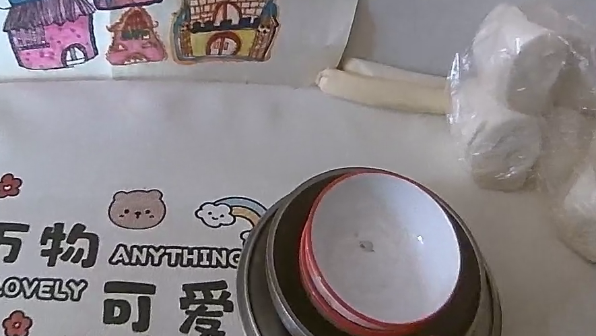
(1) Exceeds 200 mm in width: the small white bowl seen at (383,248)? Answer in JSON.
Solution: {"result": false}
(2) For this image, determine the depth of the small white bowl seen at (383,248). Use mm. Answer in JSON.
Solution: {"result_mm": 296}
